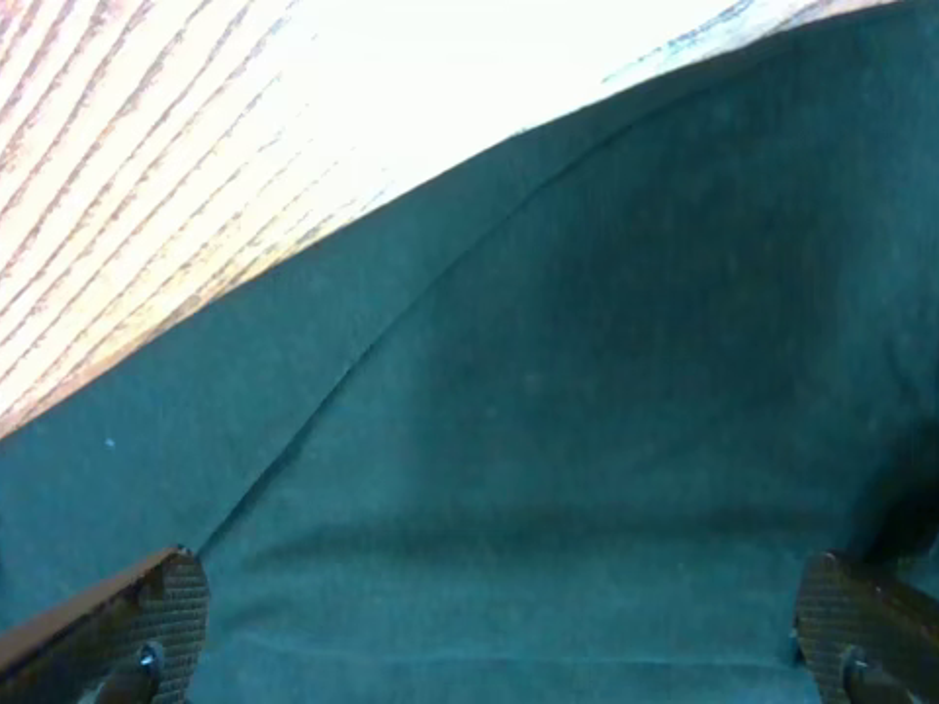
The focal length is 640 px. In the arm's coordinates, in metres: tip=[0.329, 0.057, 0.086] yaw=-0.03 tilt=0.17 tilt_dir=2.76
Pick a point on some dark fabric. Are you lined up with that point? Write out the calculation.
Dark fabric: pixel (652, 368)
Where the gripper would land: (557, 353)
Gap right in the picture ≈ 0.027 m
Gap up in the picture ≈ -0.002 m
Picture right, in the arm's axes = (cos(yaw), sin(yaw)) = (cos(-0.03), sin(-0.03)) = (1.000, -0.030)
Picture up, in the arm's axes = (-sin(yaw), cos(yaw)) = (0.030, 1.000)
Move = gap right * picture right + gap up * picture up = 0.027 * (1.000, -0.030) + (-0.002) * (0.030, 1.000) = (0.027, -0.003) m
Goal = tip + move = (0.329, 0.057) + (0.027, -0.003) = (0.356, 0.054) m
Distance to move = sqrt(0.027^2 + (-0.003)^2) = 0.027 m
Lined up (within 0.02 m)? 0.027 >= 0.02, so no
